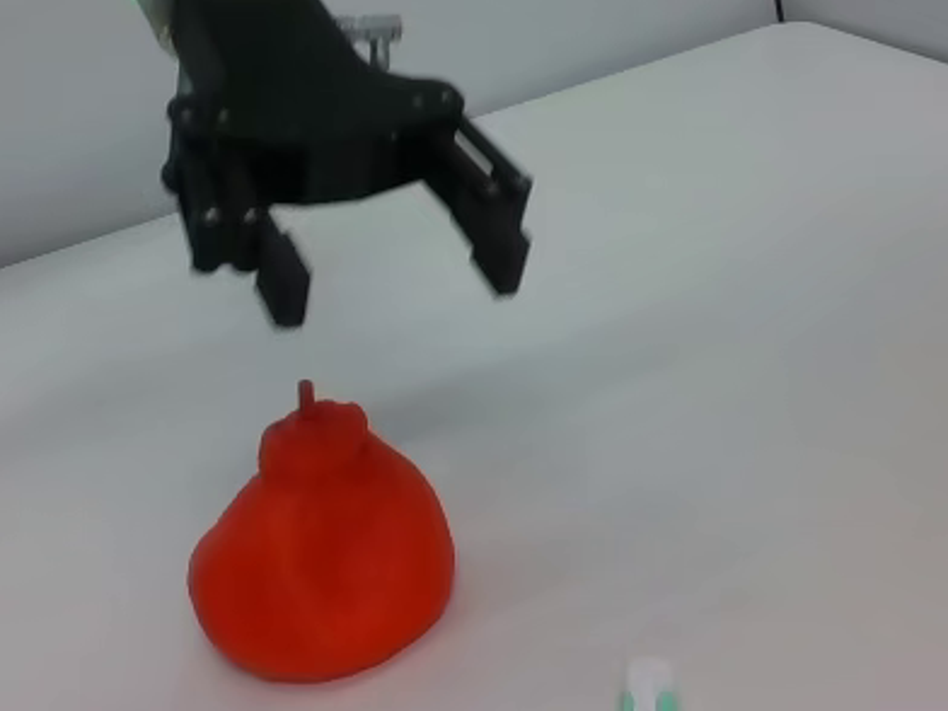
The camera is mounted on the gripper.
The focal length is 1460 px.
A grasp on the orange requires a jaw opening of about 7.4 cm.
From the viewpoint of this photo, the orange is 44.5 cm away.
